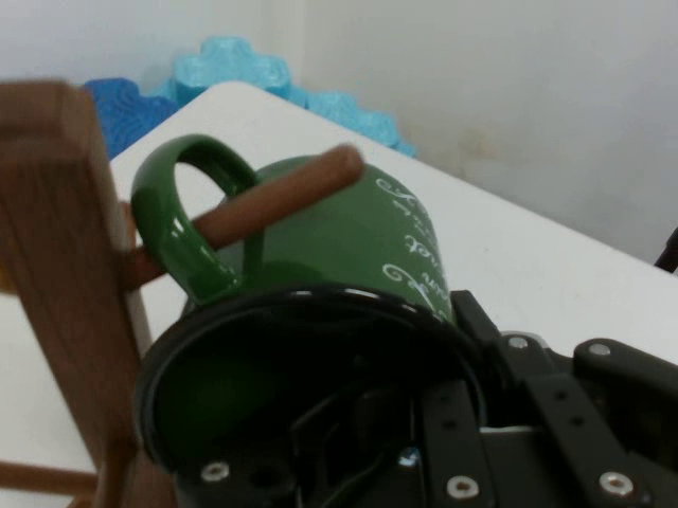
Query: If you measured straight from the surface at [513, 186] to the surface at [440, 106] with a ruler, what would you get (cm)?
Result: 18.2cm
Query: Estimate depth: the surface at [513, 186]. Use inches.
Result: 41.5in
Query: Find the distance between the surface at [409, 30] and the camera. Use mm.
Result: 945mm
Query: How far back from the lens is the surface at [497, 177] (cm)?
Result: 105.5cm
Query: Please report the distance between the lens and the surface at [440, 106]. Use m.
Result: 1.009m
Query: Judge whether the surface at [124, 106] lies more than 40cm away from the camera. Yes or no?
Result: yes
